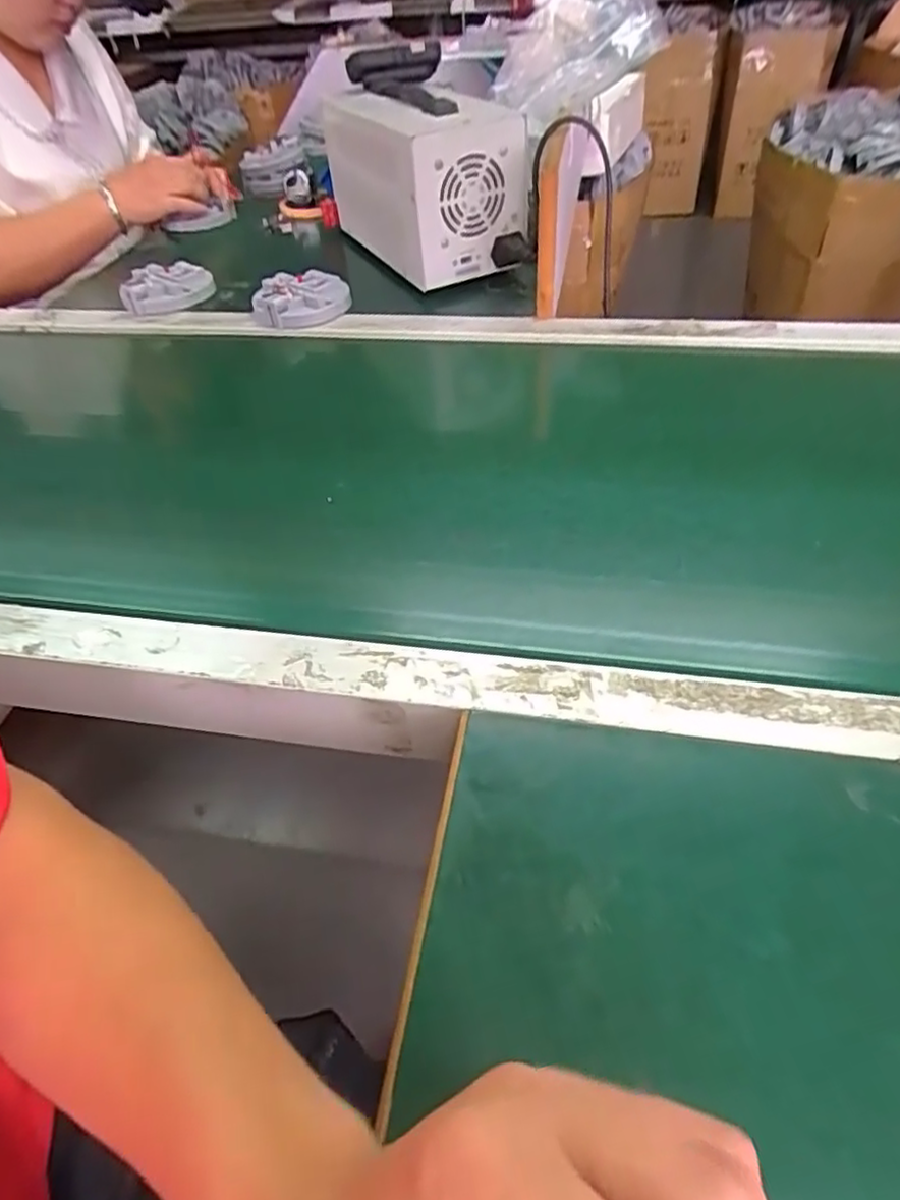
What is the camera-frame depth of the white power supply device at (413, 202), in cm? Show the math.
Opposite edges: (332, 190), (527, 190)
True size across the view ≈ 22.0 cm
Size in the image = 527 - 332 = 195 px
Focal length ≈ 690 px
Depth = focal length × true size / size in the image = 690 × 22.0 / 195 = 77.8 cm
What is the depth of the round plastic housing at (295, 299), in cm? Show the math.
Opposite edges: (251, 304), (351, 294)
True size across the view ≈ 10.8 cm
Size in the image = √((351 - 251)² + (304 - 294)²) = 100 px
Depth = focal length × true size / size in the image = 690 × 10.8 / 100 = 74.5 cm
